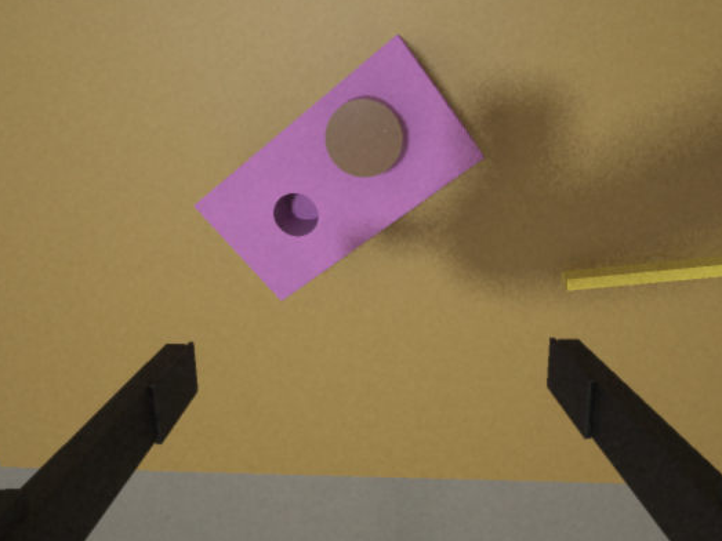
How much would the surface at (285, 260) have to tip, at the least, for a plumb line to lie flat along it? 90 deg
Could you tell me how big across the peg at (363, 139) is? 0.037 m
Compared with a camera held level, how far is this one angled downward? 64 deg
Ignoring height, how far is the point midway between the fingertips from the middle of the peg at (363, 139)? 0.036 m
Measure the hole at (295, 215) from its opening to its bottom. 0.029 m
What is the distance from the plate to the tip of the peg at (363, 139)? 0.019 m
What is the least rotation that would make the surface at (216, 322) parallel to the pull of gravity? 90 deg
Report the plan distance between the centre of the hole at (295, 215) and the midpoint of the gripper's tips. 0.055 m
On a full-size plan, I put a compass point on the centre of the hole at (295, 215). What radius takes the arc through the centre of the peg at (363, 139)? 0.060 m
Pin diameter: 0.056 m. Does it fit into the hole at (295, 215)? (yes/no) No
